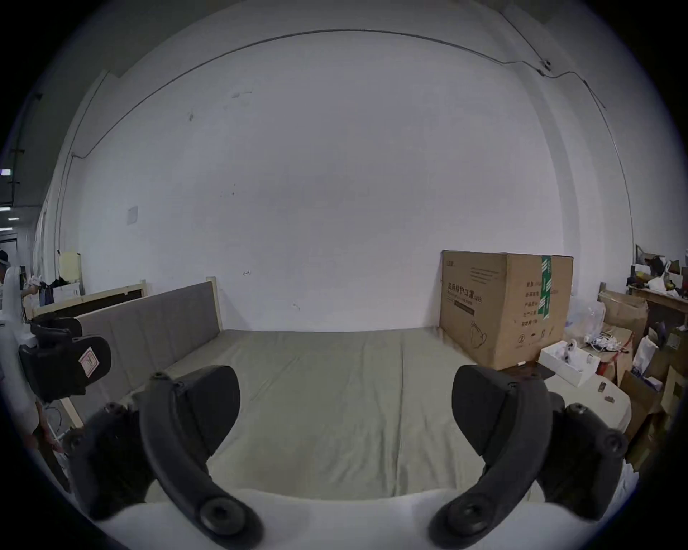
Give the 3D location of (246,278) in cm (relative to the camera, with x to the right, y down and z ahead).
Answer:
(-63.3, 2.1, 122.5)

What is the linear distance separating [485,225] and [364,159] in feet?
2.98

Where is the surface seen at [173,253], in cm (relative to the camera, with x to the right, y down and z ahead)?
(-132.3, -17.2, 121.1)

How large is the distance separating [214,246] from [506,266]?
160.9 cm

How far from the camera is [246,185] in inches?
45.38

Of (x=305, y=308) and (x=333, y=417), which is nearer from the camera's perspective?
(x=333, y=417)

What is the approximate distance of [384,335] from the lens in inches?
45.30

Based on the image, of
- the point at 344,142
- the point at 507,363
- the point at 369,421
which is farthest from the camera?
the point at 344,142

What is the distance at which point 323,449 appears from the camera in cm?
40.0

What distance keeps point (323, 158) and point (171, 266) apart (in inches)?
54.59

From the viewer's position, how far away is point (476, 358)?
0.76 metres

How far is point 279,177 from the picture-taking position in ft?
3.76

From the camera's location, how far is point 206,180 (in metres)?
1.15

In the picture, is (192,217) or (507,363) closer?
(507,363)

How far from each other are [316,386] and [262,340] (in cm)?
55.7

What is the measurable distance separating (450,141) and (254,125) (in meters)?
1.37

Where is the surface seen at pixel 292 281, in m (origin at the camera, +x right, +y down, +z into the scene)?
(-0.318, 0.035, 1.222)

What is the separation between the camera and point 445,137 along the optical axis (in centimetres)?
106.6

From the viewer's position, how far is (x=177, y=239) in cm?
119.8

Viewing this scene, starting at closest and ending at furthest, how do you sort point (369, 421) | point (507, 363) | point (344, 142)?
point (369, 421)
point (507, 363)
point (344, 142)

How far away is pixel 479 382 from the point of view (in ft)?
0.21

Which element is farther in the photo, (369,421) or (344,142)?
(344,142)

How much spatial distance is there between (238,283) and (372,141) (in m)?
1.26
